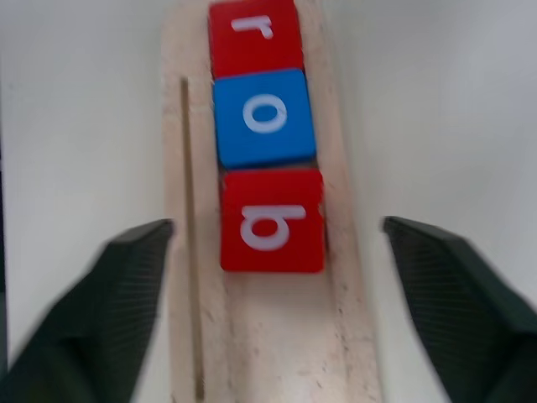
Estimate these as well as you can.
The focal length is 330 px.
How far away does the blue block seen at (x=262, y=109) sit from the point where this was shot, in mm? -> 113 mm
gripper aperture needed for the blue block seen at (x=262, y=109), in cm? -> 3.2 cm
